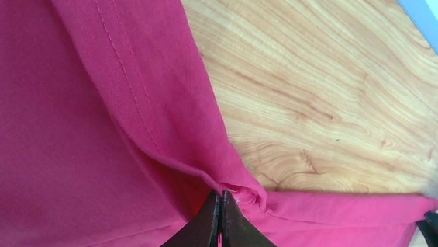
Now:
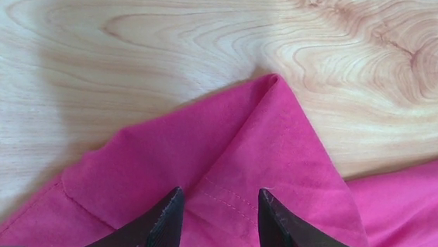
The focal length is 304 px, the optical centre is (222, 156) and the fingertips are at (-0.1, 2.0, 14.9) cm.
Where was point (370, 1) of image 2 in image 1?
[249, 142]
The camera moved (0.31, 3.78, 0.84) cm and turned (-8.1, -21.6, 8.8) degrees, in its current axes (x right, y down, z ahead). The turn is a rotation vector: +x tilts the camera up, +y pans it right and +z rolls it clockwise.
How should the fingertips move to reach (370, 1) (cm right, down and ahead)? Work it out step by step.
Same point in image 1: (249, 142)
Lens distortion: small
Without the rotation = (249, 142) rotated by (8.1, 21.6, -8.8) degrees = (370, 80)
Disparity in y = 80 - 1 = 79 px
Pixels from centre = 80 - 156 = -76 px
Depth = (focal length · move down - pixels from centre · move ahead) / disparity = (304 · 3.78 - (-76) · 0.84) / 79 = (1149.12 - (-63.84)) / 79 = 1212.96 / 79 = 15.4 cm
Right of the camera ≈ 7.6 cm
Down from the camera ≈ -8.0 cm
From the fingertips = (right, down, depth) - fingertips = (7.6, -8.0, 15.4) - (-0.1, 2.0, 14.9) = (7.7, -10.0, 0.5) cm
Between the fingers? no
